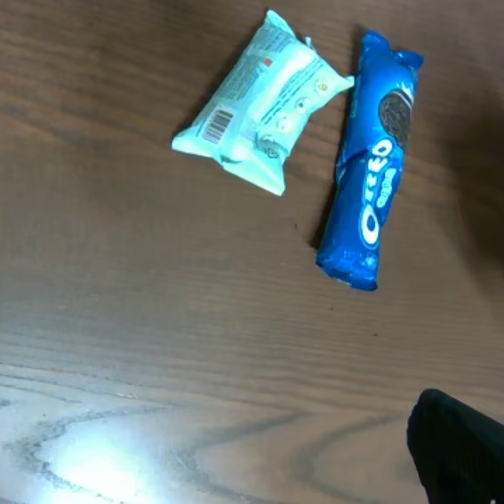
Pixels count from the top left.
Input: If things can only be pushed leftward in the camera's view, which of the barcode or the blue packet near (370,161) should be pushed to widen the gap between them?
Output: the barcode
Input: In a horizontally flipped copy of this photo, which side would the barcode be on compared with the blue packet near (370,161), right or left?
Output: right
